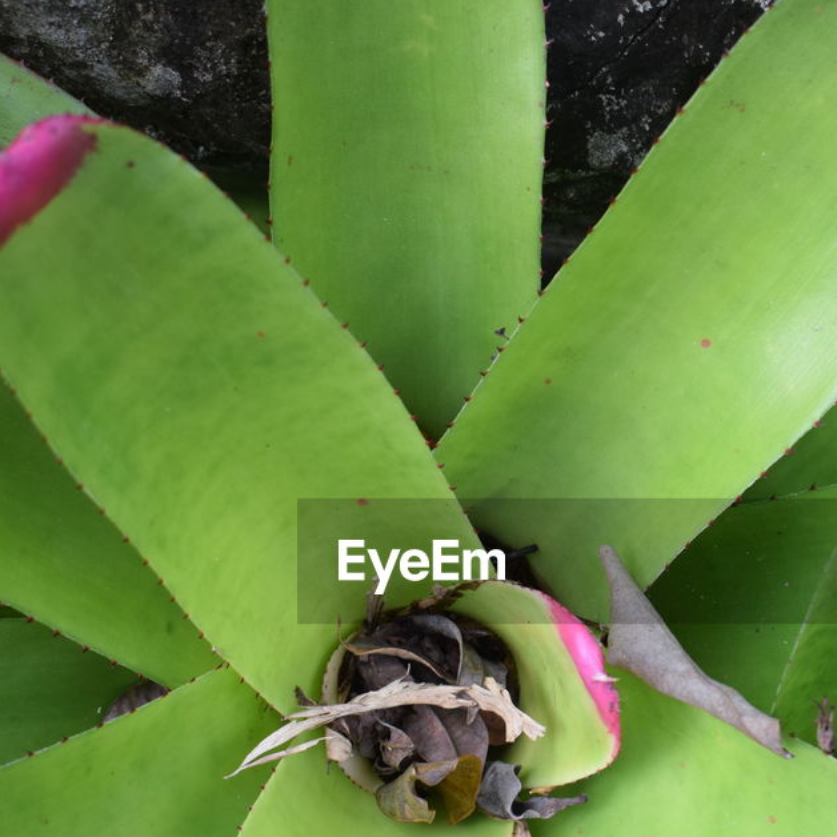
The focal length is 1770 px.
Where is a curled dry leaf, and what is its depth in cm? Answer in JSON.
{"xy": [392, 701], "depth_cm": 53.2}
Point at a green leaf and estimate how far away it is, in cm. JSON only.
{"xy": [192, 388], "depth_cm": 49.7}
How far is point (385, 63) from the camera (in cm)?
58.9
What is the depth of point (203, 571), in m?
0.519
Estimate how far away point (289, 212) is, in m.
0.598
